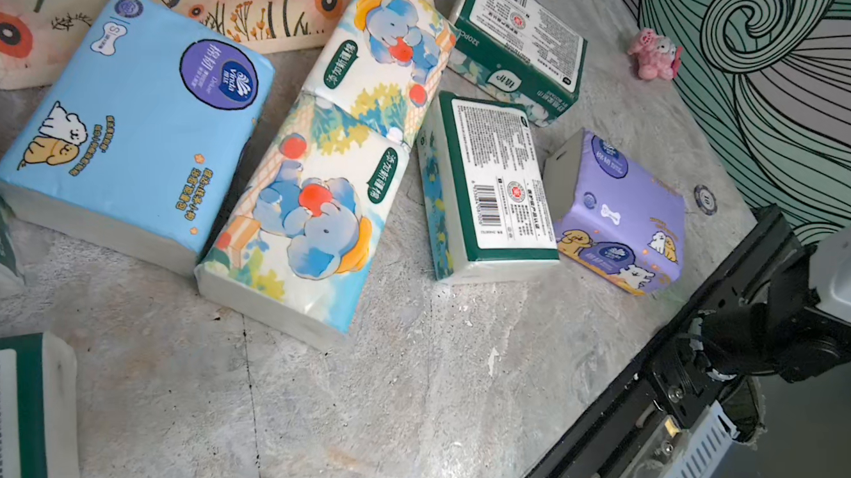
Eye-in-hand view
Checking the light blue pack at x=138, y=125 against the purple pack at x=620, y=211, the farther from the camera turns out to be the purple pack.
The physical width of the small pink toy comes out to 0.070 metres.
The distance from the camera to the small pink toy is 0.565 metres.
